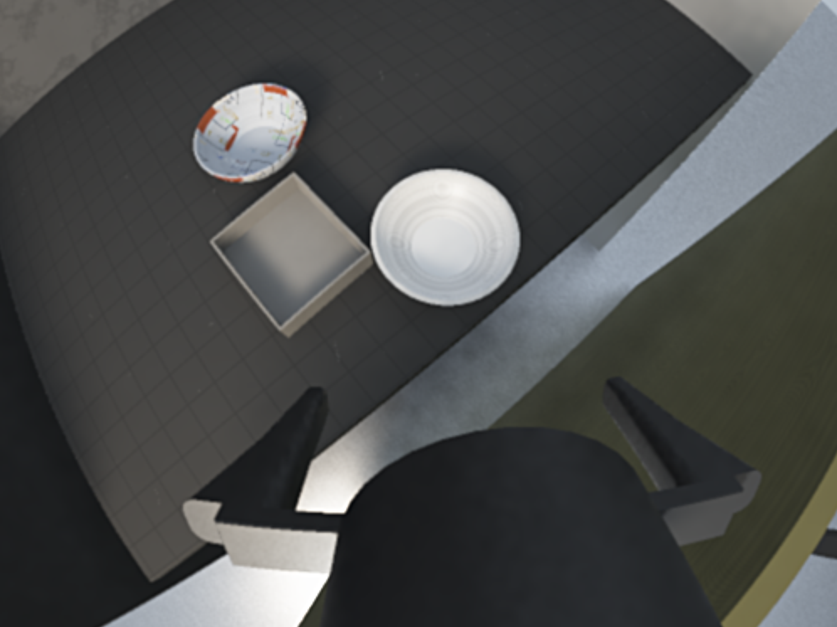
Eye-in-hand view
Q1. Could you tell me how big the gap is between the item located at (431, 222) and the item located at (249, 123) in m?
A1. About 0.119 m

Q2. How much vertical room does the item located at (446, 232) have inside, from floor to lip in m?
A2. About 0.035 m

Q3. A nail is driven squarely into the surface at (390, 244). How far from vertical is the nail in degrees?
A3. About 43°

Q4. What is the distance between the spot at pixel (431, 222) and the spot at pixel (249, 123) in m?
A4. About 0.272 m

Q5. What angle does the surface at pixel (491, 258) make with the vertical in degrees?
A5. About 50°

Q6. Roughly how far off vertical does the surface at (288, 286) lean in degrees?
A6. About 90°

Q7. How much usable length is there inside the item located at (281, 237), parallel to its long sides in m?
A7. About 0.127 m

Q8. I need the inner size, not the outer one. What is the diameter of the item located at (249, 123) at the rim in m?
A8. About 0.135 m

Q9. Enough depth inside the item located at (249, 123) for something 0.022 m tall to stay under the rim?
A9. Yes

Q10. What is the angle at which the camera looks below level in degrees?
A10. About 75°

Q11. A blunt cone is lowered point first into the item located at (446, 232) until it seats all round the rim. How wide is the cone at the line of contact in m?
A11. About 0.141 m

